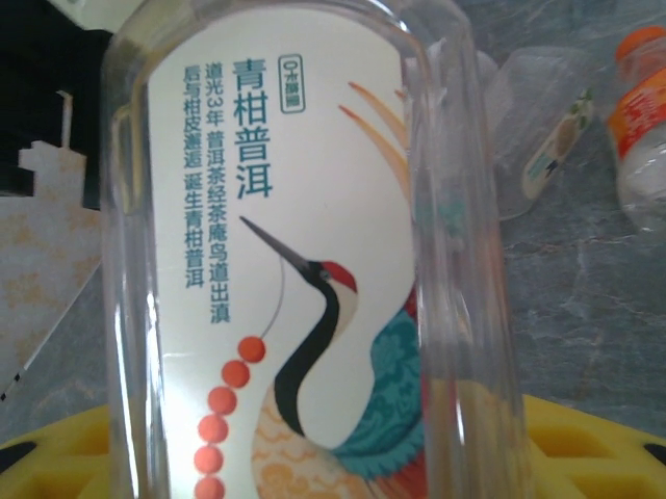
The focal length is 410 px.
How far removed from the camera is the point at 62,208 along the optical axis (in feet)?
2.079

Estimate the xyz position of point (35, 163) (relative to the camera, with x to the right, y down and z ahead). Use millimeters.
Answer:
(-447, -122, 598)

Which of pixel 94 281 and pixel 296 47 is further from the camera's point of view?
pixel 94 281

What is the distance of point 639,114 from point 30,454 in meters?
0.269

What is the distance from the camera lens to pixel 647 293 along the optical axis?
0.687 ft

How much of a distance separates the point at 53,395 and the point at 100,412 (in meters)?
0.511

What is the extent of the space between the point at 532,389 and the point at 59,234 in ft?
2.269

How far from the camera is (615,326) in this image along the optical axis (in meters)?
0.209

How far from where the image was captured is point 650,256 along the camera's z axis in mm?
218

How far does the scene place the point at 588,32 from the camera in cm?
32.5

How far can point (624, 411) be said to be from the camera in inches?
7.47

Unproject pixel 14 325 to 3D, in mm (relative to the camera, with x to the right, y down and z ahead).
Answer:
(-489, 121, 609)

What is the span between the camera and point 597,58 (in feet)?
1.007

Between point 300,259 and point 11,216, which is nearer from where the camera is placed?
point 300,259

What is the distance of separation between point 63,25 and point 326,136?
0.445ft

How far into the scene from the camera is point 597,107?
27.9 centimetres

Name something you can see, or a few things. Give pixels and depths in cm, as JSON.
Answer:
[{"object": "crane-label bottle", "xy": [303, 261], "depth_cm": 5.5}]

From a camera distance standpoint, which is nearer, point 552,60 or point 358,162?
point 358,162
